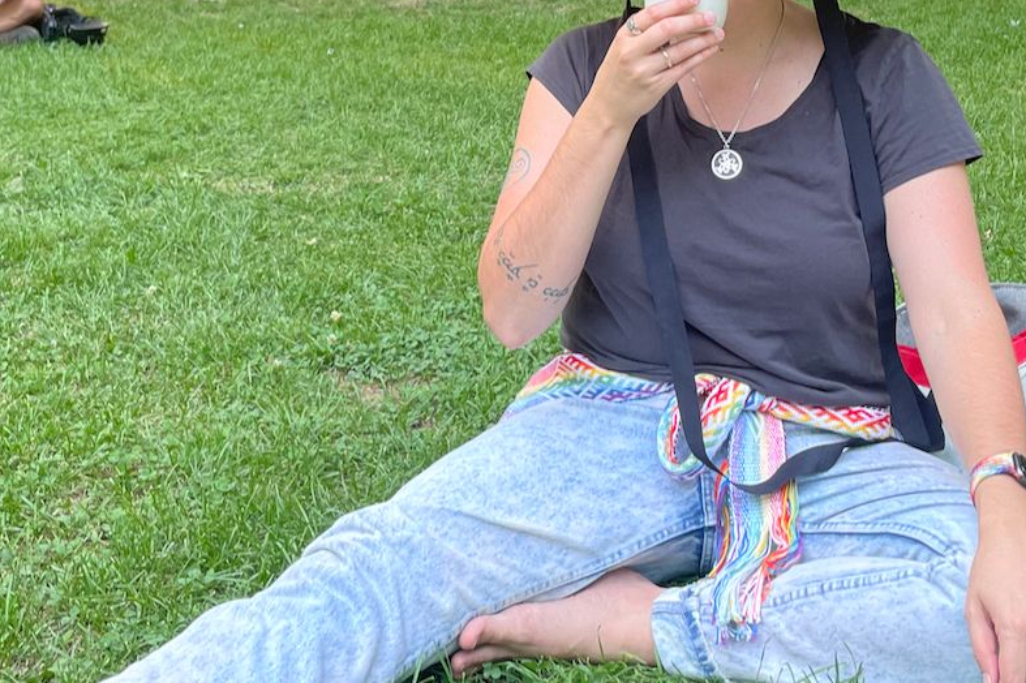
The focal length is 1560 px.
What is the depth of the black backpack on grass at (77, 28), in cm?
809.4
